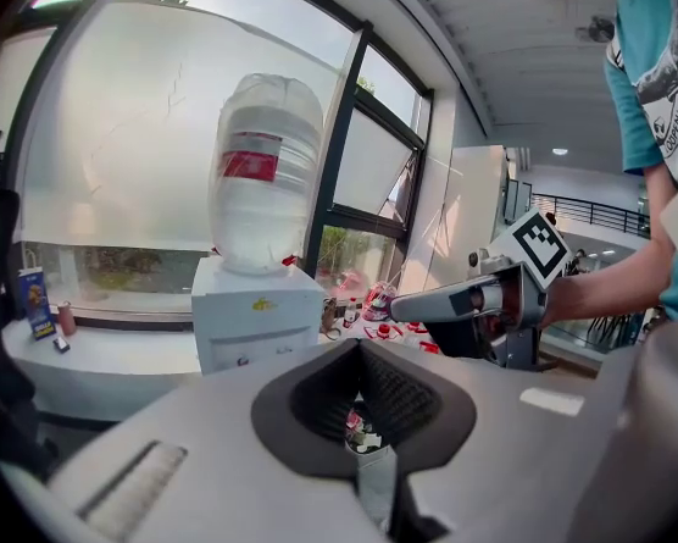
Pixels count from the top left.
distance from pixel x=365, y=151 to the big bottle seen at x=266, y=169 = 102 centimetres.
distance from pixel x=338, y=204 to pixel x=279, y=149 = 74 centimetres.
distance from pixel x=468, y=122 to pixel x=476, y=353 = 224 centimetres.
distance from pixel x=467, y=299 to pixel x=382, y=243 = 156 centimetres.
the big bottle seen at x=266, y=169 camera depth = 33 centimetres.
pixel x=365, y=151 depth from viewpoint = 108 centimetres.
